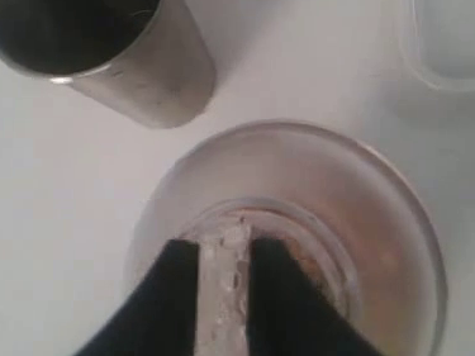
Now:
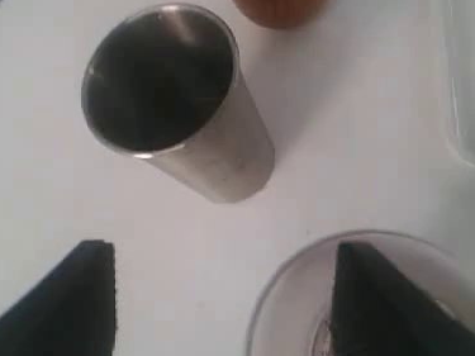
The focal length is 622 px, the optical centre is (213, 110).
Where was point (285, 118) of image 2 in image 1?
[227, 33]
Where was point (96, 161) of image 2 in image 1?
[12, 83]
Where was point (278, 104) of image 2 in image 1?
[218, 17]
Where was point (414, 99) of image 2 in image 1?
[370, 11]
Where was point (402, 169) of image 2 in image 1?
[355, 89]
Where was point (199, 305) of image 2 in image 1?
[132, 243]
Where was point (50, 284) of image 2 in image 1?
on the gripper
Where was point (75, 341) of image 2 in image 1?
on the gripper
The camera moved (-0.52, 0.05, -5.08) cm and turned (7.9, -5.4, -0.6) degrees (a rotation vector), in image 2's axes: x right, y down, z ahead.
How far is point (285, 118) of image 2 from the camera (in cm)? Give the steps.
In image 1: (227, 33)
Lens distortion: small
Corrected for the turn = (227, 33) rotated by (-7.9, 5.4, 0.6) degrees = (286, 119)
Shift in x = 286 - 285 = 1 px, too small to triangulate
Depth ≈ 44.0 cm
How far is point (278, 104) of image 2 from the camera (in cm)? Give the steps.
In image 1: (218, 17)
Lens distortion: small
Corrected for the turn = (218, 17) rotated by (-7.9, 5.4, 0.6) degrees = (277, 104)
Shift in x = 277 - 278 = -1 px, too small to triangulate
Depth ≈ 44.7 cm
